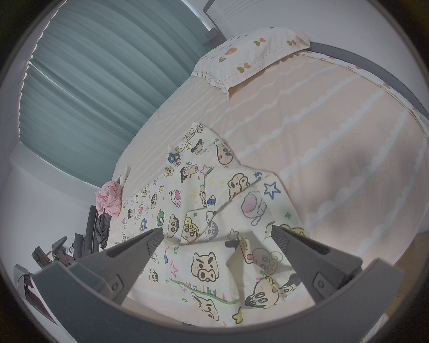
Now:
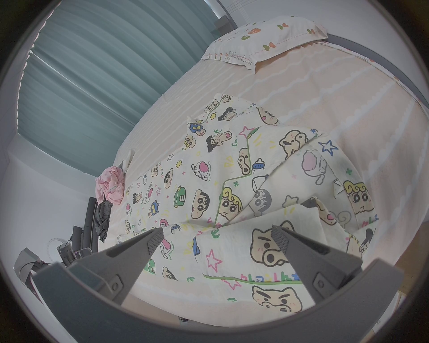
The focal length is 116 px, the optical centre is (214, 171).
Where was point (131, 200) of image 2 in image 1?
[126, 215]
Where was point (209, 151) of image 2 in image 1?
[181, 181]
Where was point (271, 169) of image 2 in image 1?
[218, 207]
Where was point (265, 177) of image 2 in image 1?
[214, 213]
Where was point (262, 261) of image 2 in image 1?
[197, 276]
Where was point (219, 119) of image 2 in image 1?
[192, 150]
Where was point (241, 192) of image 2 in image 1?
[199, 222]
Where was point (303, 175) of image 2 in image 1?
[242, 215]
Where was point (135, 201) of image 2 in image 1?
[129, 217]
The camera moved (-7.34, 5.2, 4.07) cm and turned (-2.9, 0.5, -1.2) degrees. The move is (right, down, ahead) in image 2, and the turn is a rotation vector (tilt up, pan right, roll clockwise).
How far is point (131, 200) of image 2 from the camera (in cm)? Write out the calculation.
Match in image 1: (126, 215)
Lens distortion: too large to triangulate
Estimated depth: about 37.5 cm
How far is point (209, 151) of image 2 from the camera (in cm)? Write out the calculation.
Match in image 1: (181, 181)
Lens distortion: small
Without the rotation = (181, 181) rotated by (2.9, -0.5, 1.2) degrees = (180, 174)
Parallax in x = 180 - 209 = -29 px
Pixels from centre = 180 - 214 = -34 px
Depth = (focal length * move right - pixels from centre * move ahead) / parallax = (116 * (-7.34) - (-34) * 4.07) / (-29) = (-851.44 - (-138.38)) / (-29) = -713.06 / (-29) = 24.6 cm
